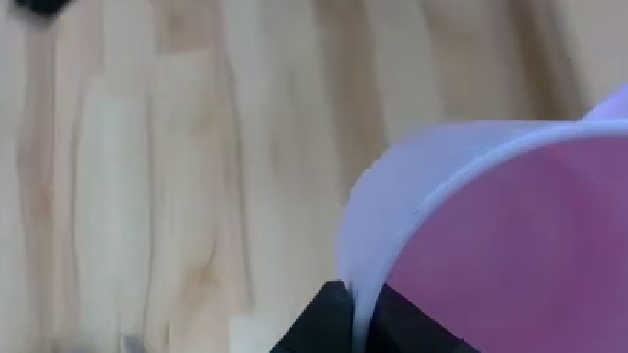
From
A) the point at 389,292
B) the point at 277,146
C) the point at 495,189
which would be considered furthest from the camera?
the point at 277,146

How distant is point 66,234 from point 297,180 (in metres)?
0.181

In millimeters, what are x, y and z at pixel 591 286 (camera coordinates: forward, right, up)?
(138, 78, -31)

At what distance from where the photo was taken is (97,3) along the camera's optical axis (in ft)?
1.436

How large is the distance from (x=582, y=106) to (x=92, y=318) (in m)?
0.392

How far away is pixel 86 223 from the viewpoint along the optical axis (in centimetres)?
37.5

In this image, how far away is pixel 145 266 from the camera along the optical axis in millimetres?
361

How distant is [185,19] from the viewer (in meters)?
0.425

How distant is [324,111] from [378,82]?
48 millimetres

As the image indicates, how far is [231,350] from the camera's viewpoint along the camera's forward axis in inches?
13.25

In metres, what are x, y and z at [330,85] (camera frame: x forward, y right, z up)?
(0.396, 0.013, 0.071)

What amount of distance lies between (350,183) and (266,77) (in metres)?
0.111

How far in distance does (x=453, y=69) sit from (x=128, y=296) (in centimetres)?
29.8

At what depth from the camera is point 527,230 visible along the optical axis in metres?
0.148

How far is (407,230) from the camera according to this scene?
82 millimetres

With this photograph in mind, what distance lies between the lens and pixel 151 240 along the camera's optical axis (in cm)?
36.7

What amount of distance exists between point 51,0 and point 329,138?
205mm

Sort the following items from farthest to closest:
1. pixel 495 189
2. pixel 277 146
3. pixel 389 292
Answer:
pixel 277 146 > pixel 495 189 > pixel 389 292

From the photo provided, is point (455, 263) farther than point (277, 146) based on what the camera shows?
No

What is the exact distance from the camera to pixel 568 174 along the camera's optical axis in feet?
0.440

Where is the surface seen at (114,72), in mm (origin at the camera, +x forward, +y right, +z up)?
(415, -165, 85)

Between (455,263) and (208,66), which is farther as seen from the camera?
(208,66)

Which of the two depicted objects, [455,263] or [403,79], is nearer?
[455,263]
